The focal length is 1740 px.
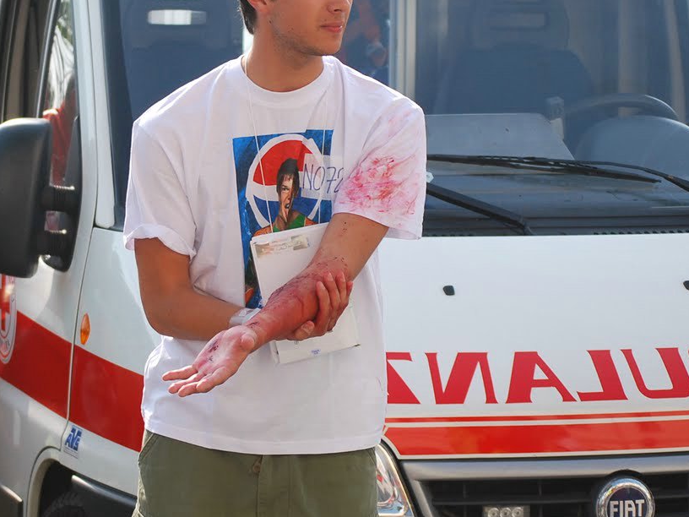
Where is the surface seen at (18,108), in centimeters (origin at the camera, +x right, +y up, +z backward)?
(-98, 45, -518)

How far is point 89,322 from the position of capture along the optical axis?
170 inches

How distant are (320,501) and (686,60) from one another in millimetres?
2339

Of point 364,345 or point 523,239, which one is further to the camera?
point 523,239

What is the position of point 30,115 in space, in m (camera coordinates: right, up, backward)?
(-0.91, 0.42, -5.03)

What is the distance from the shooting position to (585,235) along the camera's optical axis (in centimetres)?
427

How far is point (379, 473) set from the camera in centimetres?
377

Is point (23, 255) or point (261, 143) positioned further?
point (23, 255)

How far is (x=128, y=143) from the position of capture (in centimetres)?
430

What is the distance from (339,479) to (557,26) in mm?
2006

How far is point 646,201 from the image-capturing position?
446 centimetres

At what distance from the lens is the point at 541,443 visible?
3.83 m

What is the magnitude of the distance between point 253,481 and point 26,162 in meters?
1.35

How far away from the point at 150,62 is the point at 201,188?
50.0 inches

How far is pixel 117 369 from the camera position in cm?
412

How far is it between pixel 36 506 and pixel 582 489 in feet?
5.20

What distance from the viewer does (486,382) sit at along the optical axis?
12.7 ft

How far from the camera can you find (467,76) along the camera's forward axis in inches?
185

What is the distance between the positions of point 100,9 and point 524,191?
1182 mm

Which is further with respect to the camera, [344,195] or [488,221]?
[488,221]

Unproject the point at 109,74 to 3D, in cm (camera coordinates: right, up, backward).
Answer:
(-60, 47, -439)
